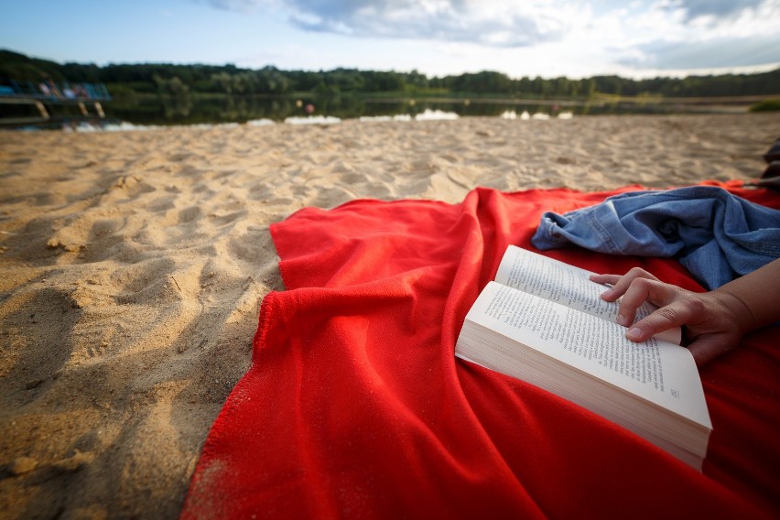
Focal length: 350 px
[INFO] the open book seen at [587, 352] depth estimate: 25 cm
